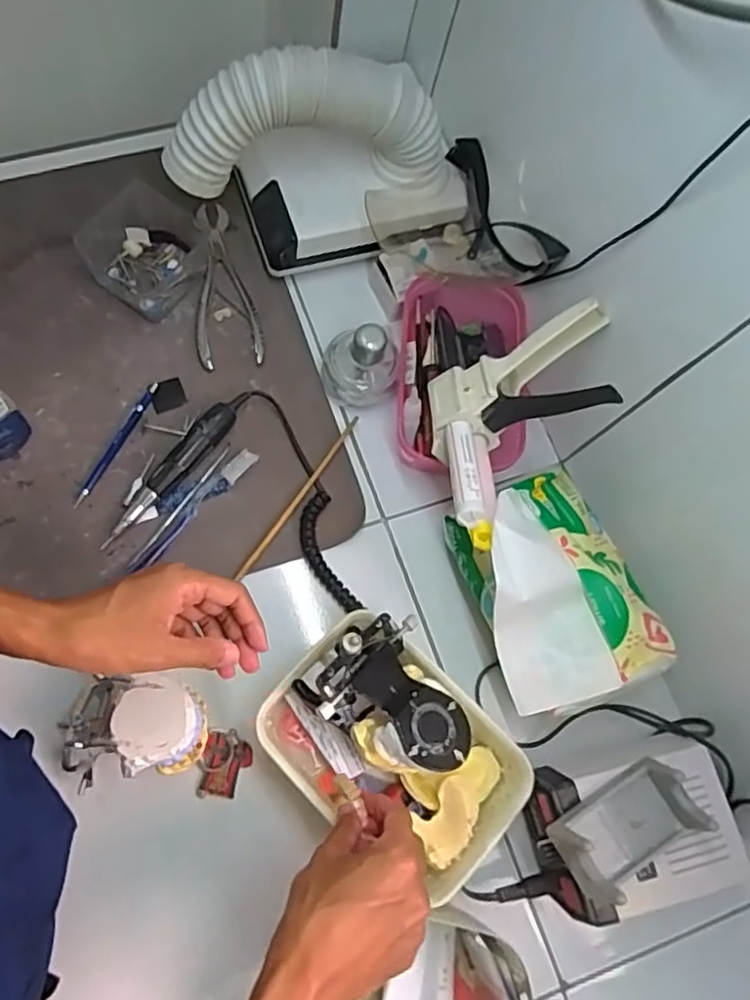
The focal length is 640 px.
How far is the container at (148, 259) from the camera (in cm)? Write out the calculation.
Opposite edges: (85, 220), (187, 295)
True size parallel to the image plane ≈ 12.7 cm
Apparent size = sqrt((187 - 85)^2 + (295 - 220)^2) = 127 px
Depth = focal length * true size / apparent size = 640 * 12.7 / 127 = 64.0 cm
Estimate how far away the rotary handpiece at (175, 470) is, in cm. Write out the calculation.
Opposite edges: (102, 544), (239, 406)
True size parallel to the image plane ≈ 17.9 cm
Apparent size = sqrt((239 - 102)^2 + (544 - 406)^2) = 194 px
Depth = focal length * true size / apparent size = 640 * 17.9 / 194 = 59.1 cm
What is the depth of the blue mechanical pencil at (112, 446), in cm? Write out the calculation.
Opposite edges: (157, 384), (74, 505)
True size parallel to the image plane ≈ 14.0 cm
Apparent size = sqrt((157 - 74)^2 + (505 - 384)^2) = 147 px
Depth = focal length * true size / apparent size = 640 * 14.0 / 147 = 61.0 cm
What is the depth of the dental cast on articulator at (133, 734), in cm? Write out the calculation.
Opposite edges: (60, 732), (208, 732)
True size parallel to the image plane ≈ 11.6 cm
Apparent size = 208 - 60 = 148 px
Depth = focal length * true size / apparent size = 640 * 11.6 / 148 = 50.2 cm
